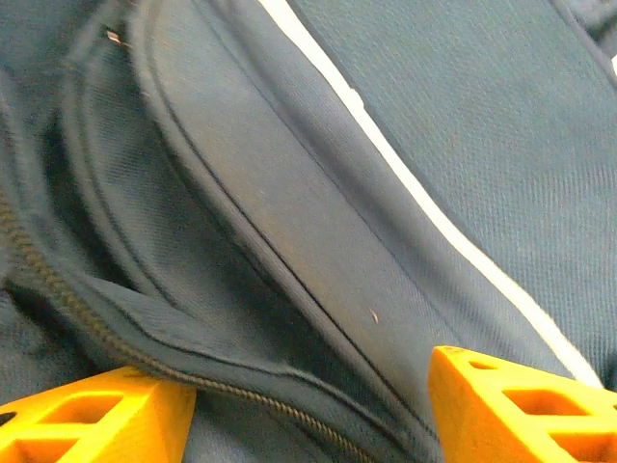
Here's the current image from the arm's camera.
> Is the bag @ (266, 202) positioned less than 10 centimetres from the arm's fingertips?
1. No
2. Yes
2
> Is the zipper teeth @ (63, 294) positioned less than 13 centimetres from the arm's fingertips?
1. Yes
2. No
1
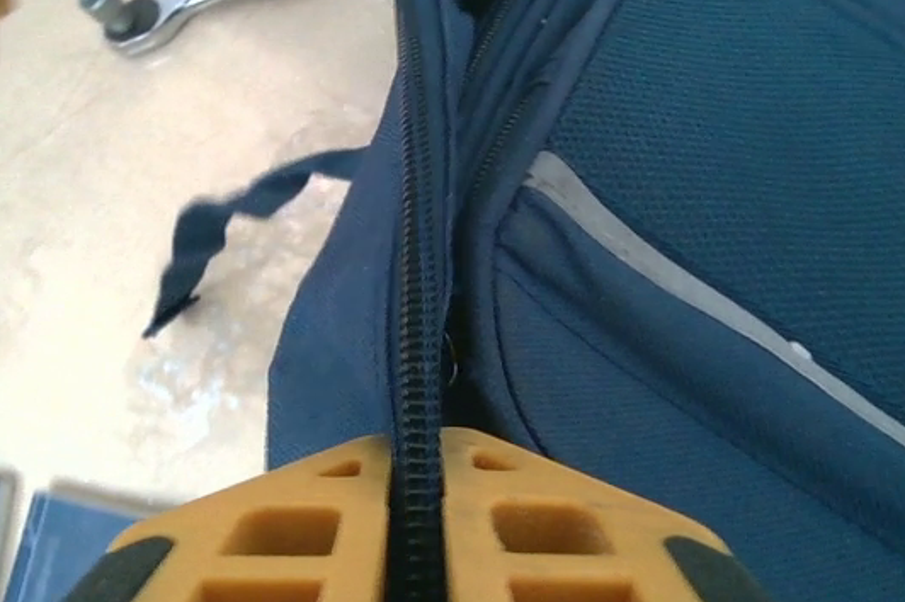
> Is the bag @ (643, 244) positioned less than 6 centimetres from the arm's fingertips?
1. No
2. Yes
1
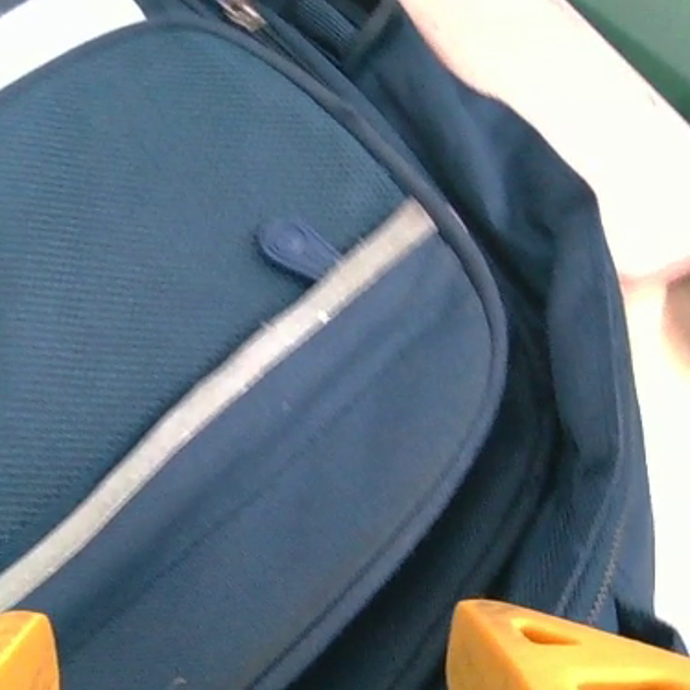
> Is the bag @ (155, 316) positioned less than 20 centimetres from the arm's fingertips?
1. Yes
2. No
1
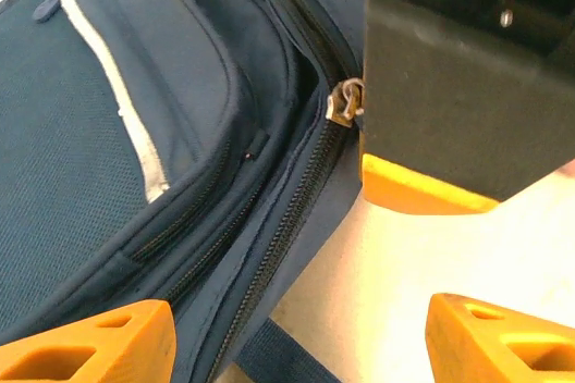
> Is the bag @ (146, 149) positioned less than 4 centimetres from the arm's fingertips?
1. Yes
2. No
2
